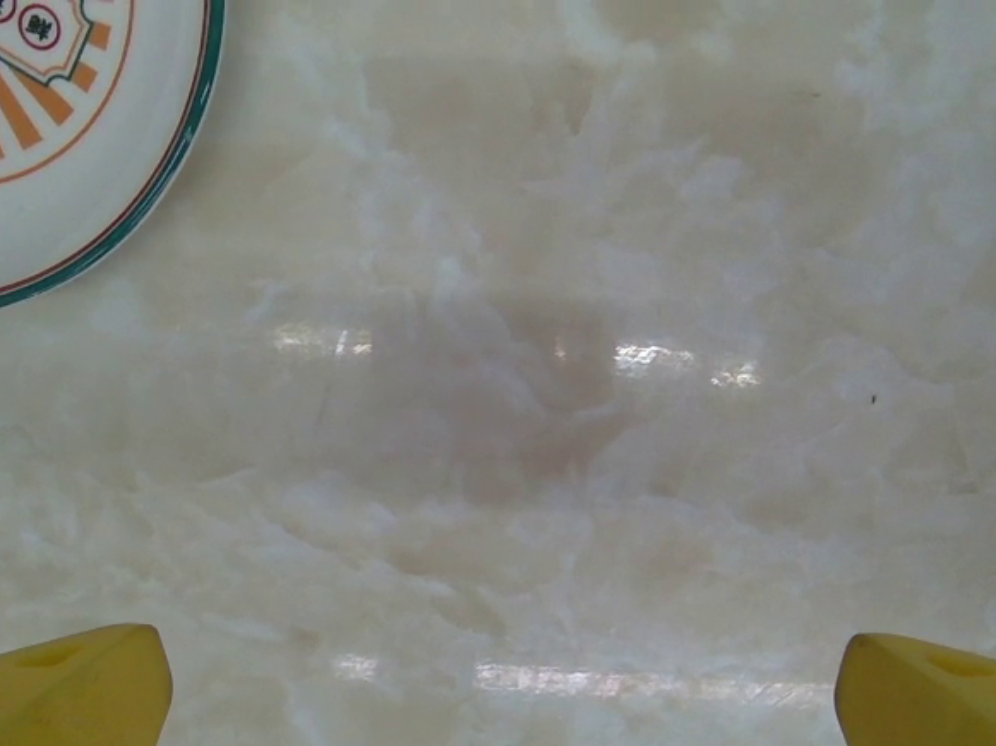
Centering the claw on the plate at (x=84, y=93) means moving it 132 mm left and 71 mm up.
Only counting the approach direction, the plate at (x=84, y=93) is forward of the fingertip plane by 162 mm.
